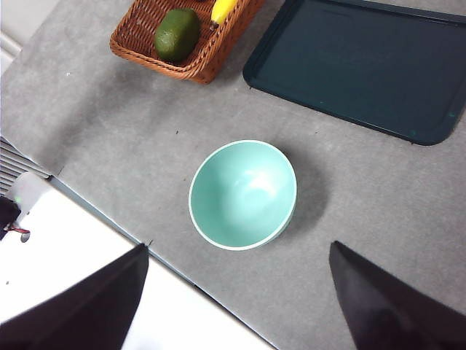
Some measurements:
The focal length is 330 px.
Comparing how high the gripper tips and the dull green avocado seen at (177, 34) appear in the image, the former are lower.
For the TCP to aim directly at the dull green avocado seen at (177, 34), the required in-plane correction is 8.7 cm to the left and 8.7 cm up.
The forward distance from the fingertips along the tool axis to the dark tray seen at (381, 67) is 30.8 cm.
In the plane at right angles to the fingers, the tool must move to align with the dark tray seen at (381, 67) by 16.9 cm to the right and 4.8 cm up.
